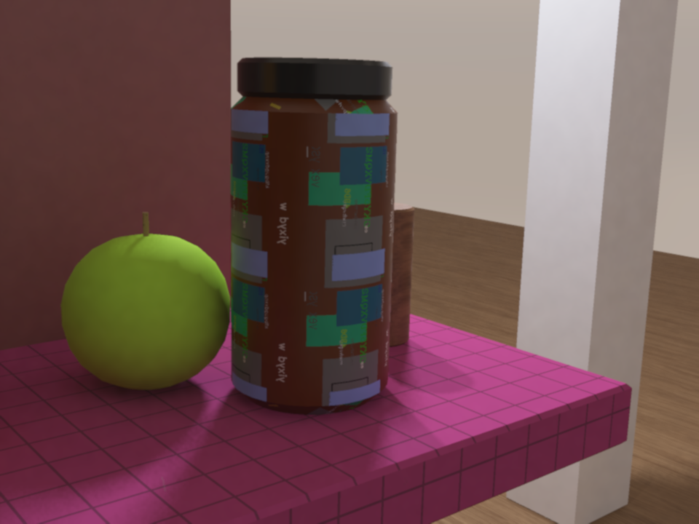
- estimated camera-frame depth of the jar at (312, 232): 32 cm
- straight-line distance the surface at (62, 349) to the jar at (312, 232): 17 cm
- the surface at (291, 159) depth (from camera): 32 cm
